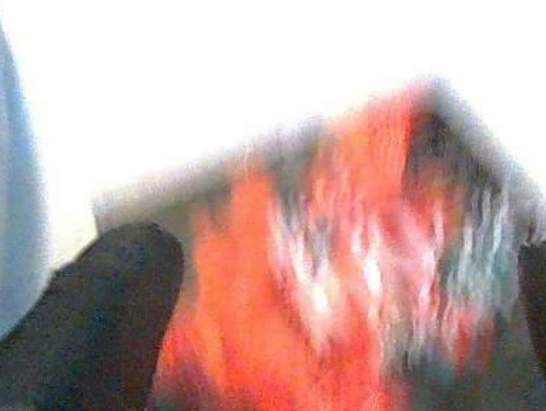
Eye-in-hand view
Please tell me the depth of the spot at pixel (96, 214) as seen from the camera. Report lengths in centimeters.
21.8 centimeters

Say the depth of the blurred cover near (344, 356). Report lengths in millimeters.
165 millimeters

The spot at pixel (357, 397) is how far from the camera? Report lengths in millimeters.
158 millimeters

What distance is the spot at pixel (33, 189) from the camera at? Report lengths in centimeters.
23.3 centimeters

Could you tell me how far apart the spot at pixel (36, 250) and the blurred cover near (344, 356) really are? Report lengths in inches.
4.6 inches

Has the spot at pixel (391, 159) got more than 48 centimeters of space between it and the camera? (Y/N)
N

